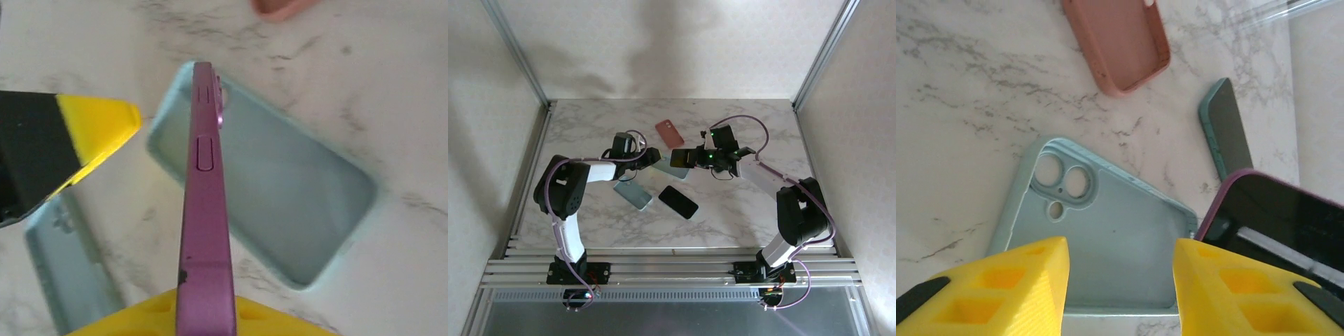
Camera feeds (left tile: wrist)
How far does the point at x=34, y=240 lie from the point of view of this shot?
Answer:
About 343 millimeters.
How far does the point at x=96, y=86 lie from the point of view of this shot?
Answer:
About 317 millimeters.
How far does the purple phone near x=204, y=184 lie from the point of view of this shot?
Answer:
About 86 millimeters.
